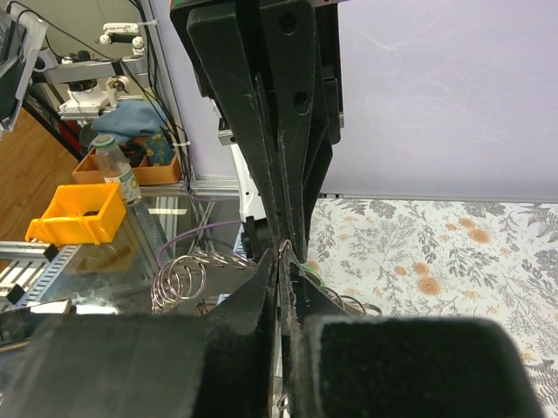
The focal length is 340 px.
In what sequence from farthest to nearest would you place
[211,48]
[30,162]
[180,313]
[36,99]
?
1. [30,162]
2. [36,99]
3. [180,313]
4. [211,48]

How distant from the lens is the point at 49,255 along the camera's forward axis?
694mm

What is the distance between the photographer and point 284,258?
12.9 cm

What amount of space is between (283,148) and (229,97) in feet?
0.107

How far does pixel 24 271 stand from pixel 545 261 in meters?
1.008

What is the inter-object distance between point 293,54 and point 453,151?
0.739 metres

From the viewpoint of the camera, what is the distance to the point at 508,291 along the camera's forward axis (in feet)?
1.896

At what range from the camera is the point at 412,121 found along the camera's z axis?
2.401 ft

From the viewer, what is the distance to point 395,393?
3.0 cm

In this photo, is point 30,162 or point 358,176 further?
point 30,162

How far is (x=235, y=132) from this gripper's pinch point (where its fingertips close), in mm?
60

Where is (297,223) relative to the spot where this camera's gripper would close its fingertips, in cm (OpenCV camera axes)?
(0.8, -1.3, 2.1)

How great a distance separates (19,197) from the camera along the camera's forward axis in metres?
1.819

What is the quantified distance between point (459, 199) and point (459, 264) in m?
0.205

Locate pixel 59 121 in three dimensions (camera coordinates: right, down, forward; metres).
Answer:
(-0.946, -0.390, 1.437)

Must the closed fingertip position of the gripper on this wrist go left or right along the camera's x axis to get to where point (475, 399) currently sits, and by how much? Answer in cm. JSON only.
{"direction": "right", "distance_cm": 1.8}

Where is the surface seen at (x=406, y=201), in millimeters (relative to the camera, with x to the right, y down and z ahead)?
(284, -26, 777)

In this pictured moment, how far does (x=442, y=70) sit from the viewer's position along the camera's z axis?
2.164 feet

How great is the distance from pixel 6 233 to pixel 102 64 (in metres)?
1.471

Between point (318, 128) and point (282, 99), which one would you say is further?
point (318, 128)

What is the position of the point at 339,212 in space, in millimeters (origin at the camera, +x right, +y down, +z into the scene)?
(128, 0, 759)

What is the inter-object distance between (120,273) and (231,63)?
2.050 feet

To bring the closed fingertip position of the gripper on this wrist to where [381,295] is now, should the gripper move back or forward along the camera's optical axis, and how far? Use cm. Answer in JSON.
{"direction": "forward", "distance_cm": 43.8}

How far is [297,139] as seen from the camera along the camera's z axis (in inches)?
6.20

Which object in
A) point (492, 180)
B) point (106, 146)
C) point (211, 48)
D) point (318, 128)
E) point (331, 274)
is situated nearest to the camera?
point (211, 48)

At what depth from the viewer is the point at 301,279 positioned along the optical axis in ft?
0.342

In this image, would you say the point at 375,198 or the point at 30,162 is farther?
the point at 30,162
